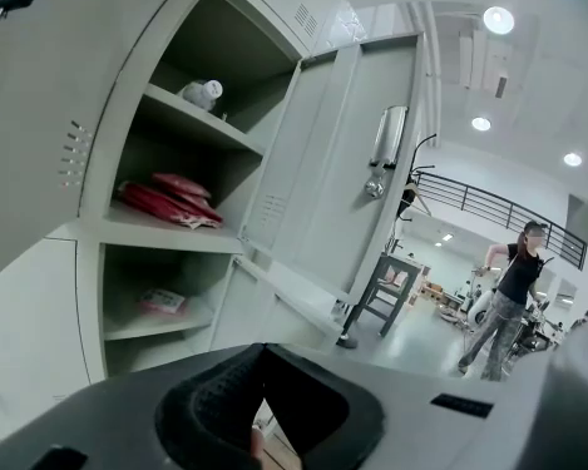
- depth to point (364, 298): 154.4 centimeters
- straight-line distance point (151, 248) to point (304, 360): 67.7 centimeters
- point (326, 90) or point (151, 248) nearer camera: point (326, 90)
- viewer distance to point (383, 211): 21.9 centimeters
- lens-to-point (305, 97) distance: 33.3 centimeters
